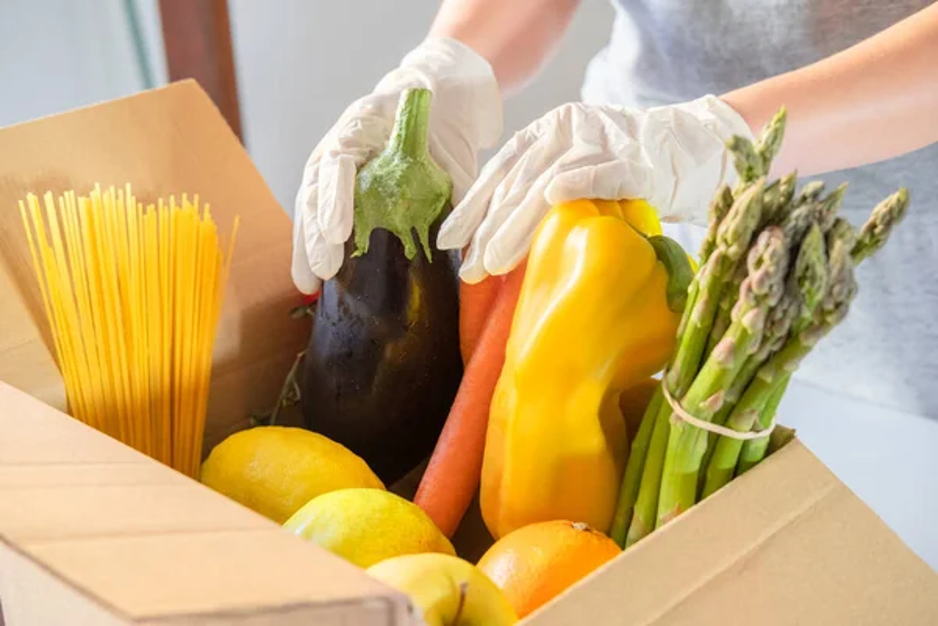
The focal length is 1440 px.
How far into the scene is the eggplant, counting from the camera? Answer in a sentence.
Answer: In camera coordinates, the eggplant has a depth of 83.7 cm.
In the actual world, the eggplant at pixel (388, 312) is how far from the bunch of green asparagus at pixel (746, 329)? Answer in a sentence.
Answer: A straight line from the eggplant at pixel (388, 312) to the bunch of green asparagus at pixel (746, 329) would be 24.4 cm long.
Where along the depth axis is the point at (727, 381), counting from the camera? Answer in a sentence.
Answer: The estimated depth of the point at (727, 381) from the camera is 68.5 cm.
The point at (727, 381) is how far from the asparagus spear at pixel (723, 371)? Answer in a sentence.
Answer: The real-world distance between the asparagus spear at pixel (723, 371) and the point at (727, 381) is approximately 0.6 cm.
